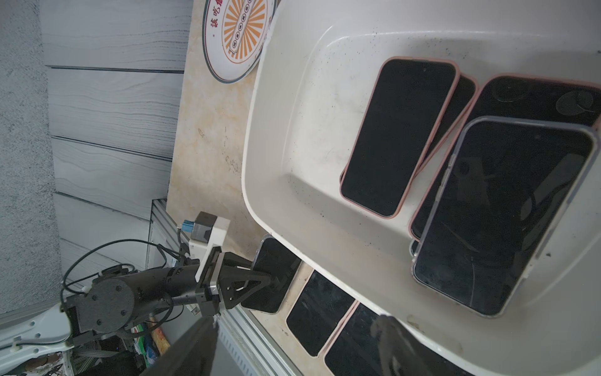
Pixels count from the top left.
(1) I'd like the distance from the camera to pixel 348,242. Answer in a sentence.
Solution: It's about 27.9 centimeters away.
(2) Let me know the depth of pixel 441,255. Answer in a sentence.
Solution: It's 19.9 centimeters away.
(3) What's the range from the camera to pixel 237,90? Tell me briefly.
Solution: 40.9 centimeters, roughly.
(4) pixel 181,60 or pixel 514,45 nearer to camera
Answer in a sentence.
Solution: It's pixel 514,45.
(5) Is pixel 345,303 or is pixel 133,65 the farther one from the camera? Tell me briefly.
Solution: Looks like pixel 133,65.
